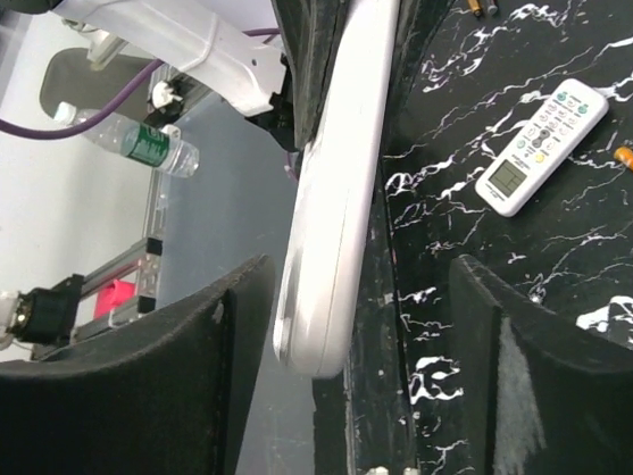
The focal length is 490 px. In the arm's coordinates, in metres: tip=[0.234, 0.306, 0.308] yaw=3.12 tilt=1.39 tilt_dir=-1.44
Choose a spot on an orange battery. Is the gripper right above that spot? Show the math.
Orange battery: at (626, 157)
Going straight down, the gripper lands at: (359, 265)
Error right in the image ≈ 0.042 m
Error up in the image ≈ 0.159 m
Image right, in the arm's axes = (cos(yaw), sin(yaw)) = (cos(3.12), sin(3.12)) = (-1.000, 0.022)
Image up, in the arm's axes = (-sin(yaw), cos(yaw)) = (-0.022, -1.000)
Move = error right × image right + error up × image up = 0.042 × (-1.000, 0.022) + 0.159 × (-0.022, -1.000) = (-0.045, -0.158) m
Goal = tip + move = (0.234, 0.306) + (-0.045, -0.158) = (0.189, 0.148) m
Distance to move = √((-0.045)² + (-0.158)²) = 0.164 m
Lined up (within 0.02 m)? 0.164 ≥ 0.02, so no
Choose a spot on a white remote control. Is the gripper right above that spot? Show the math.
White remote control: at (573, 110)
Going straight down, the gripper lands at: (359, 265)
Error right in the image ≈ 0.012 m
Error up in the image ≈ 0.210 m
Image right, in the arm's axes = (cos(yaw), sin(yaw)) = (cos(3.12), sin(3.12)) = (-1.000, 0.022)
Image up, in the arm's axes = (-sin(yaw), cos(yaw)) = (-0.022, -1.000)
Move = error right × image right + error up × image up = 0.012 × (-1.000, 0.022) + 0.210 × (-0.022, -1.000) = (-0.017, -0.210) m
Goal = tip + move = (0.234, 0.306) + (-0.017, -0.210) = (0.217, 0.096) m
Distance to move = √((-0.017)² + (-0.210)²) = 0.211 m
Lined up (within 0.02 m)? 0.211 ≥ 0.02, so no
